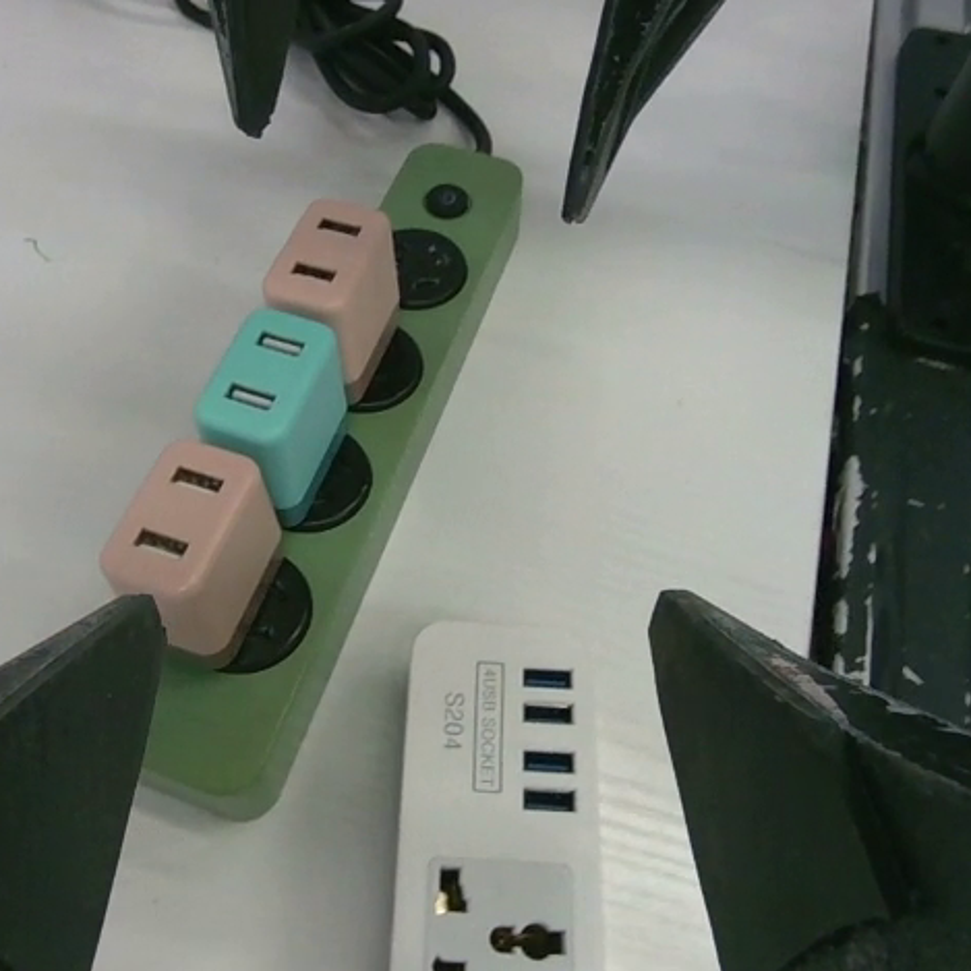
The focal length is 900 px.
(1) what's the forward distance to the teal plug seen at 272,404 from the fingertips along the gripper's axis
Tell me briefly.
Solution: 7.8 cm along the approach axis.
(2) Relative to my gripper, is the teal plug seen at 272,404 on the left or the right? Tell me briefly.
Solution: Left!
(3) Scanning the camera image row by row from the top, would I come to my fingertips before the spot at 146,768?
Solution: Yes.
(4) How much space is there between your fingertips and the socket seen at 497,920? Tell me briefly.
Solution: Approximately 9.7 cm.
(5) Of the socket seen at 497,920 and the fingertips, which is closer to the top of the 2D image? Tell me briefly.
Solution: The fingertips are closer to the top edge than the socket seen at 497,920.
